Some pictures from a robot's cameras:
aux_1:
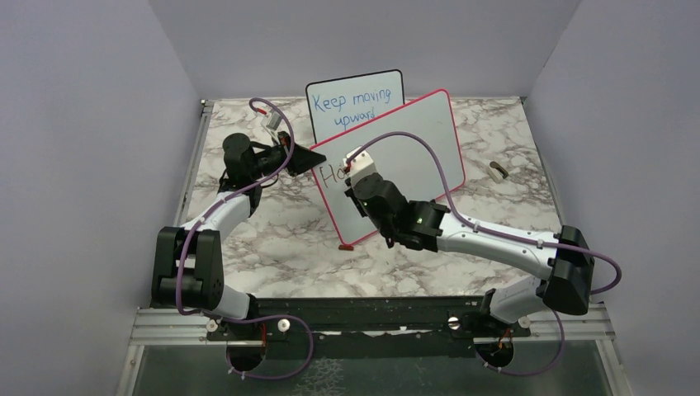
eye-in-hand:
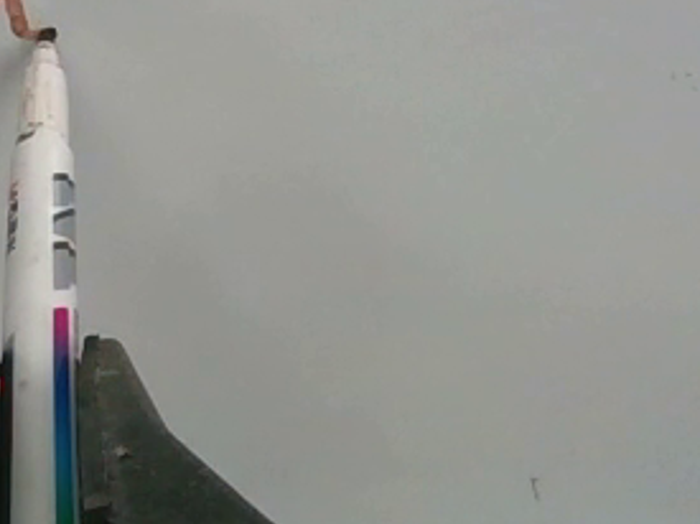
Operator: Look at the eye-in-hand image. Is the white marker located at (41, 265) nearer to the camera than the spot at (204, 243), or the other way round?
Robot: the white marker located at (41, 265)
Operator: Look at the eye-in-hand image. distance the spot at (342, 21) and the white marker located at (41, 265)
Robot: approximately 0.088 metres
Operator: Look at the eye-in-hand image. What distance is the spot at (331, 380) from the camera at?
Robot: approximately 0.276 metres
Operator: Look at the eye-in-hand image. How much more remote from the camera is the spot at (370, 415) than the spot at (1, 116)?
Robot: approximately 0.087 metres
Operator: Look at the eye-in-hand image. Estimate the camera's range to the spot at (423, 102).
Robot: approximately 0.229 metres
